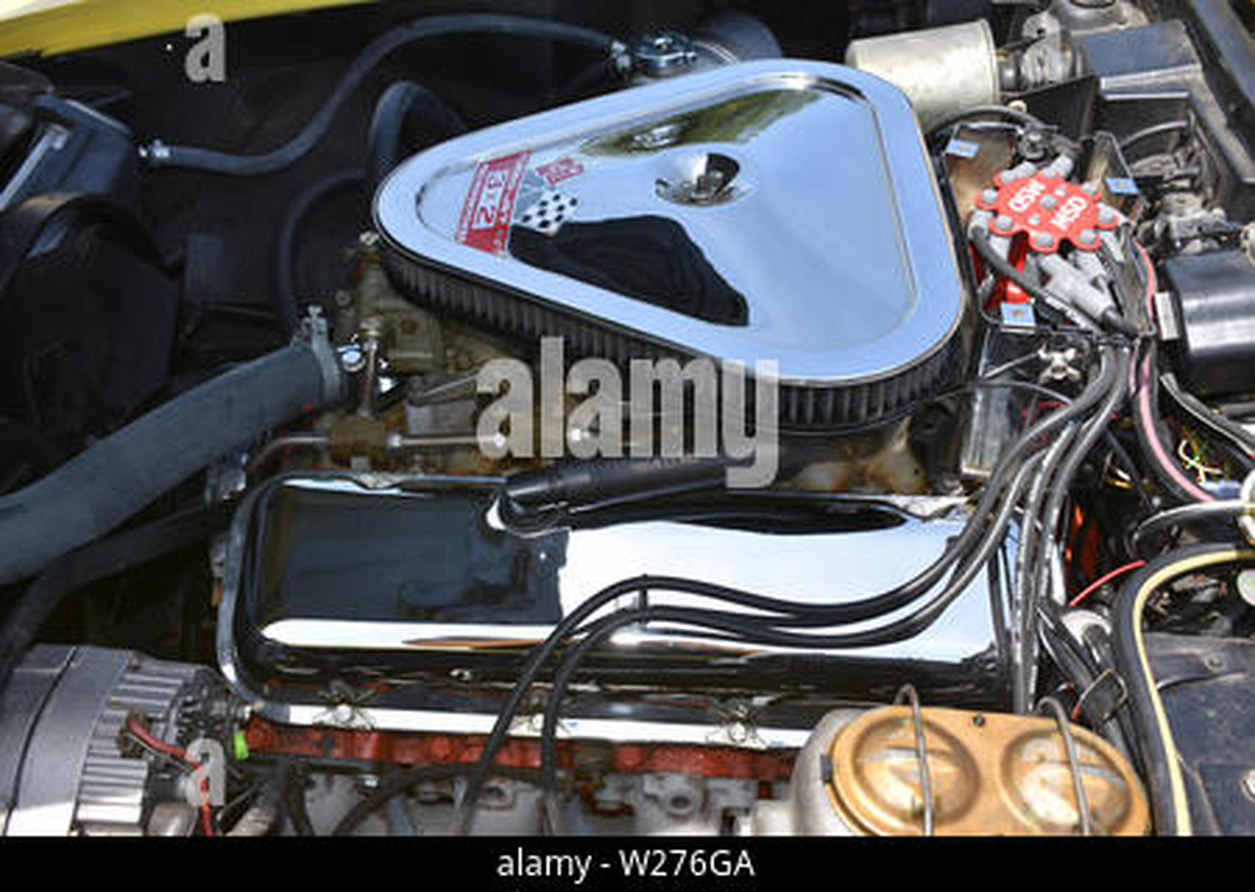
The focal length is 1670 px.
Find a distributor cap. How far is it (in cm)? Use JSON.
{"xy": [1047, 210], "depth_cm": 116.7}
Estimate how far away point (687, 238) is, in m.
1.117
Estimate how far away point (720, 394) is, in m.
1.062
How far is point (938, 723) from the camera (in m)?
0.909
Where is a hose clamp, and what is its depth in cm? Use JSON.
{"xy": [322, 352], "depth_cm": 114.1}
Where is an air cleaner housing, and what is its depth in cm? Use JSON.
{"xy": [704, 232], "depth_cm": 112.0}
